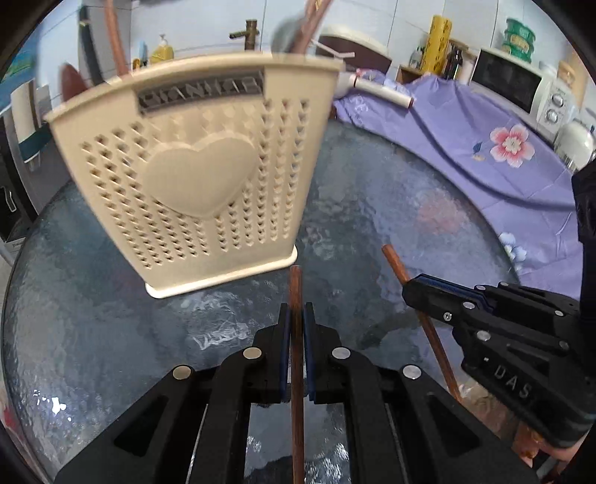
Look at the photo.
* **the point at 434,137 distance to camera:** 52.1 cm
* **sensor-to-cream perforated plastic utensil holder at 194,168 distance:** 9.4 cm
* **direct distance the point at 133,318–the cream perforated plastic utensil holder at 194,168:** 13.6 cm
